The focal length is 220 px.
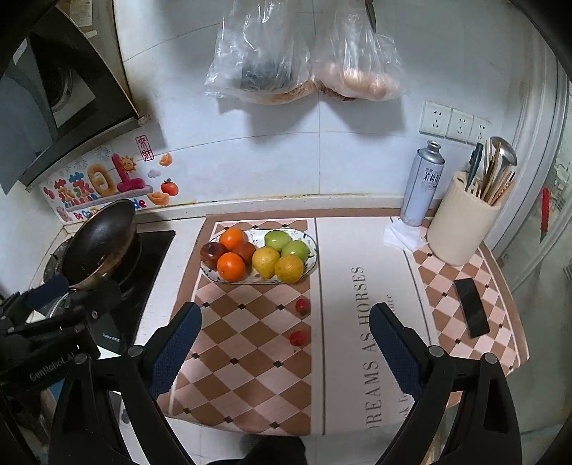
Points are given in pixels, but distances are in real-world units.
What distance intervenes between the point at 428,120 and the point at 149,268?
84.0 cm

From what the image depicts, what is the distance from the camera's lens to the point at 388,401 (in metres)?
0.287

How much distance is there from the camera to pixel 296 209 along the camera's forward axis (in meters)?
0.642

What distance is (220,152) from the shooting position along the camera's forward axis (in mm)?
519

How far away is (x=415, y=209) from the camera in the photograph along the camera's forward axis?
0.520 meters

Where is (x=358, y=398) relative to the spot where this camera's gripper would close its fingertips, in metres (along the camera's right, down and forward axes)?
(0.127, 0.236, 0.174)

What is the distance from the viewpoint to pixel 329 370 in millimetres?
346

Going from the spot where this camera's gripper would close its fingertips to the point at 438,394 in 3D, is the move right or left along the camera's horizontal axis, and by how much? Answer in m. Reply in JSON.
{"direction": "right", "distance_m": 0.048}

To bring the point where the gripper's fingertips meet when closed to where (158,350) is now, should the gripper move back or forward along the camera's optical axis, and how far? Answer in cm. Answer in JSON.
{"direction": "back", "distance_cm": 6.1}

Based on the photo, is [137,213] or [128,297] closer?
[128,297]

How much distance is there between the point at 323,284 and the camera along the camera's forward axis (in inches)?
18.60

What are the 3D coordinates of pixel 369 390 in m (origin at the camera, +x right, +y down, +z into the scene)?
(0.152, 0.263, 0.309)

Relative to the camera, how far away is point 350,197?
1.986ft

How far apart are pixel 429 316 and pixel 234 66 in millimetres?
598

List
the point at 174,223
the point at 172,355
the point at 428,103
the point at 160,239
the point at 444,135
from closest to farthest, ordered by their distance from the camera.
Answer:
1. the point at 172,355
2. the point at 428,103
3. the point at 444,135
4. the point at 160,239
5. the point at 174,223

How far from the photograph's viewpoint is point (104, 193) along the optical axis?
59.6 cm

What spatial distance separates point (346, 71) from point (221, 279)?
49.4cm

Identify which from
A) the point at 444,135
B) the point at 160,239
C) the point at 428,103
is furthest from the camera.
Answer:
the point at 160,239

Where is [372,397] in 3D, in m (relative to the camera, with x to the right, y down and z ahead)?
(0.155, 0.274, 0.298)

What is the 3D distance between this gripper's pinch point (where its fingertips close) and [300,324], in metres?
0.314

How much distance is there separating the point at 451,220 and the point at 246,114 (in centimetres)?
53.7

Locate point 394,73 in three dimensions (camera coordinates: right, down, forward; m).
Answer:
(0.197, -0.305, 0.273)

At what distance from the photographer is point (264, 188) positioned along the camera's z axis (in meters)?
0.607

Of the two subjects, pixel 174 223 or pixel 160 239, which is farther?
pixel 174 223

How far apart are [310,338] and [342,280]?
152 mm

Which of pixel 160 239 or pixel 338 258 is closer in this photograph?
pixel 338 258

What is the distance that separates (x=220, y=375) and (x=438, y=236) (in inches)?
23.06
